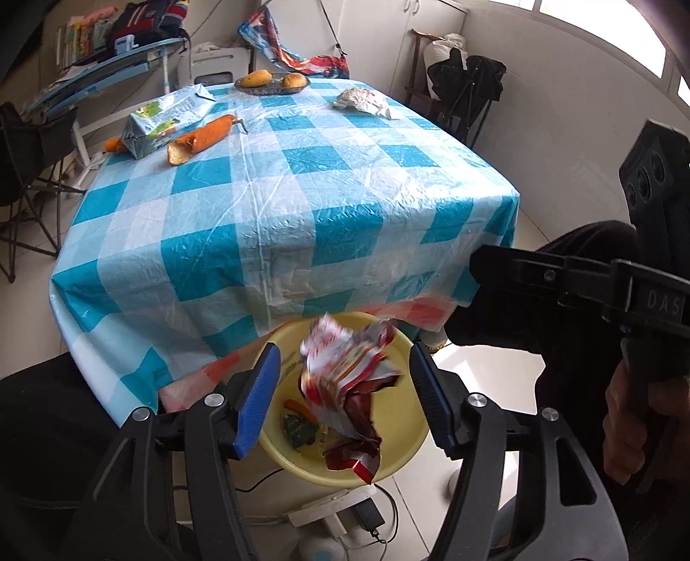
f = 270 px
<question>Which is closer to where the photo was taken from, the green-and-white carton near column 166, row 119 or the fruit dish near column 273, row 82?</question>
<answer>The green-and-white carton sits closer.</answer>
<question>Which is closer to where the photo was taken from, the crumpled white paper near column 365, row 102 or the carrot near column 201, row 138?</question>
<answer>The carrot sits closer.</answer>
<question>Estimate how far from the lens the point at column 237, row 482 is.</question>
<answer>Roughly 35.2 cm from the viewpoint.</answer>
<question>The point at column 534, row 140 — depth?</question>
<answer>Maybe 93.5 cm.</answer>
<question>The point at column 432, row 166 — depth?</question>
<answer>The depth is 26.2 cm.</answer>
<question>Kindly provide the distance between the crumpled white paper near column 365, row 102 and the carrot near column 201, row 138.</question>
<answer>My estimate is 24.9 cm.</answer>
